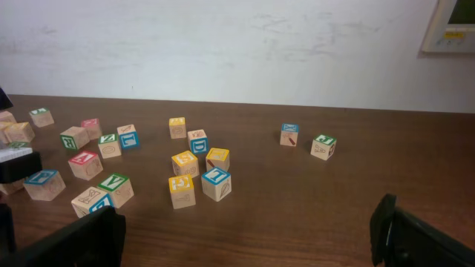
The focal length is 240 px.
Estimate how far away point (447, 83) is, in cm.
55.1
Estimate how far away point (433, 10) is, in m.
0.482
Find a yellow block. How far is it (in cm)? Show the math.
Pixel: (180, 182)
Edge pixels: (169, 184), (191, 181)
Apparent size = √((191 − 169)² + (184 − 181)²) = 22 px
Real size ≈ 2.9 cm
Depth = focal length × real size / apparent size = 240 × 2.9 / 22 = 31.6 cm
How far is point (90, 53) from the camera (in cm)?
60.8
